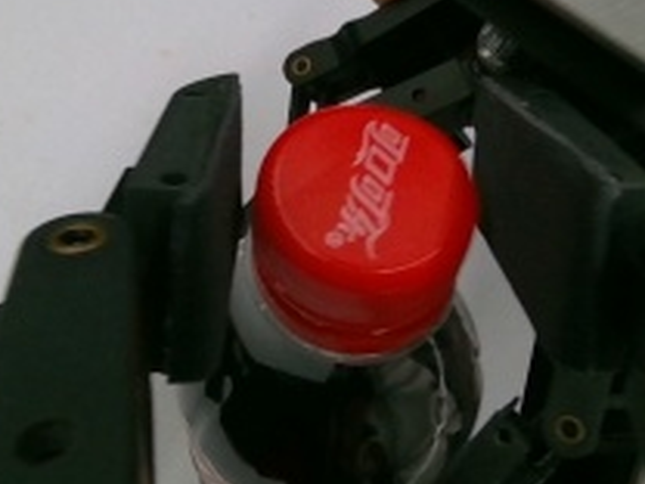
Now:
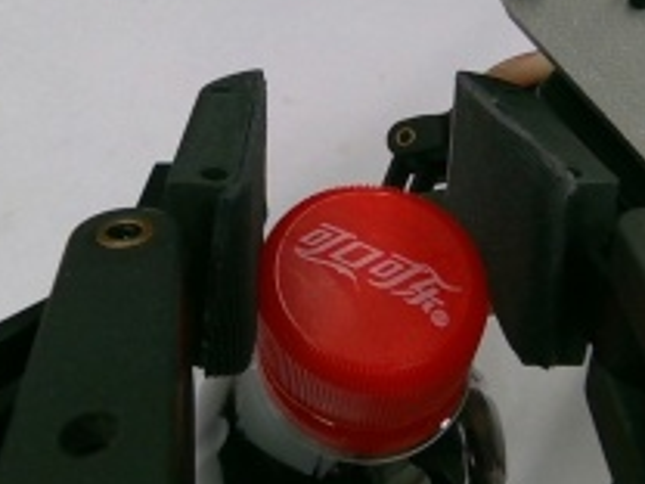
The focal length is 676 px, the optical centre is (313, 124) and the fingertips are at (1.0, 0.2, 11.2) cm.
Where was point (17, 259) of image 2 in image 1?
out of view
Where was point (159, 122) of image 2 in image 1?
[39, 97]
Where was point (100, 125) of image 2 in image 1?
out of view
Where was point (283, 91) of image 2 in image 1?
[161, 46]
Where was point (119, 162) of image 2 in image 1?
[5, 143]
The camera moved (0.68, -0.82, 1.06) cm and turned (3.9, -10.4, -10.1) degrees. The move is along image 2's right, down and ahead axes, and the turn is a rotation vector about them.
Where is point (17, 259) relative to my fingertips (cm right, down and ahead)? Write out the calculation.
Same point in image 1: out of view, so can't triangulate
Depth ≈ 30.1 cm
Right of the camera = (x - centre x) × depth / focal length = (17 - 313) × 30.1 / 676 = -13.2 cm
Down from the camera = (y - centre y) × depth / focal length = (259 - 124) × 30.1 / 676 = 6.0 cm
Offset = (right, down, depth) - fingertips = (-13.2, 6.0, 30.1) - (1.0, 0.2, 11.2) = (-14.2, 5.8, 18.9) cm
Is that point where the fingertips would close? no
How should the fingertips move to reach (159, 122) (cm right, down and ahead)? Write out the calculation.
Same point in image 1: (39, 97)
Lens distortion: small, but there's too little parallax to triangulate reliably
Depth ≈ 35.6 cm
Right of the camera = (x - centre x) × depth / focal length = (159 - 313) × 35.6 / 676 = -8.1 cm
Down from the camera = (y - centre y) × depth / focal length = (122 - 124) × 35.6 / 676 = -0.1 cm
Offset = (right, down, depth) - fingertips = (-8.1, -0.1, 35.6) - (1.0, 0.2, 11.2) = (-9.1, -0.3, 24.4) cm
Is that point where the fingertips would close? no
